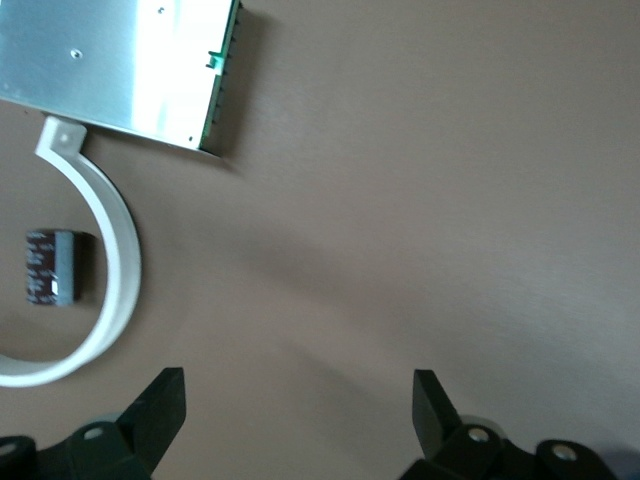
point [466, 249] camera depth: 0.240 meters
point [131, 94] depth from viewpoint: 0.209 meters
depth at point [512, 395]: 0.247 meters
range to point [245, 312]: 0.256 meters
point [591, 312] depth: 0.238 meters
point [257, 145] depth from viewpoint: 0.244 meters
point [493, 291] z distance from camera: 0.241 meters
